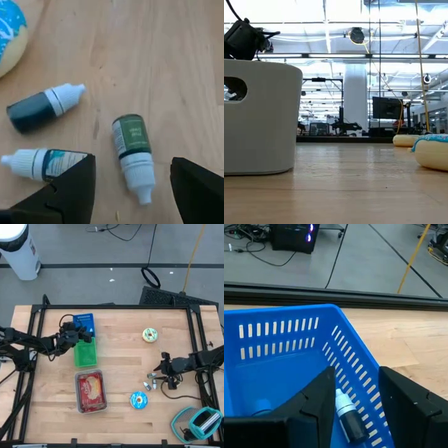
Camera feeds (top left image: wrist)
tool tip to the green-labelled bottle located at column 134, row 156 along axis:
1 cm
